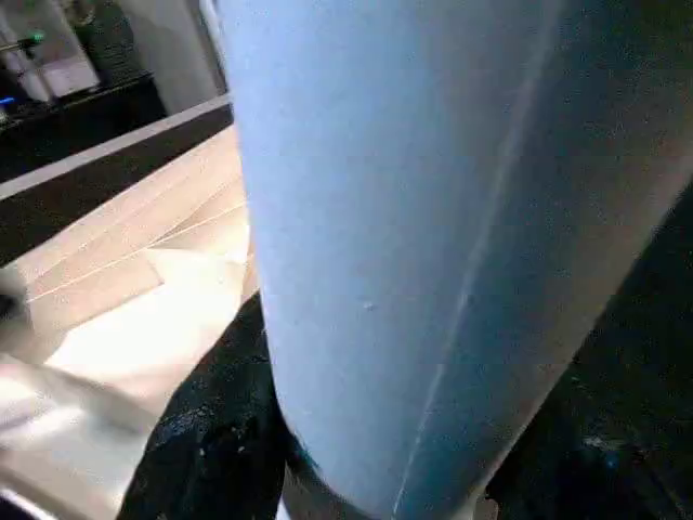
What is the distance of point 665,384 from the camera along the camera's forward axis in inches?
8.15

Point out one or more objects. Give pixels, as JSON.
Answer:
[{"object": "leg", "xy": [433, 239]}]

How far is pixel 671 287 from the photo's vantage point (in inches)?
10.12

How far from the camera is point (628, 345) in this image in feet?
0.756
